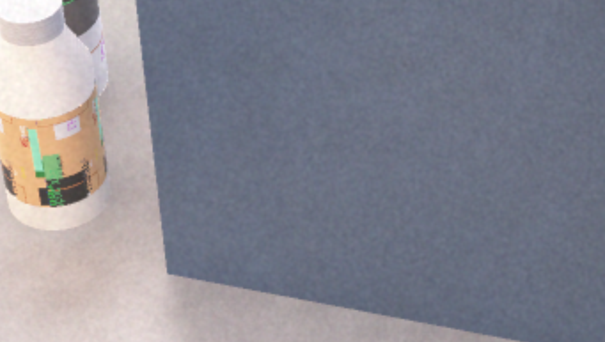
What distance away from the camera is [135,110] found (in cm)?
94.5

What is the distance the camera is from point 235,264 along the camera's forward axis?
0.835m

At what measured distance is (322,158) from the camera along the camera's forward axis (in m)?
0.776

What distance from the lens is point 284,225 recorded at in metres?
0.809

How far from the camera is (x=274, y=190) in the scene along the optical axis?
797mm

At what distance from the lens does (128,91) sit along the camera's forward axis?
3.140 ft

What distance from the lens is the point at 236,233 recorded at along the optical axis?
2.694 ft

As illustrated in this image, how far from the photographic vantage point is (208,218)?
82.1 centimetres
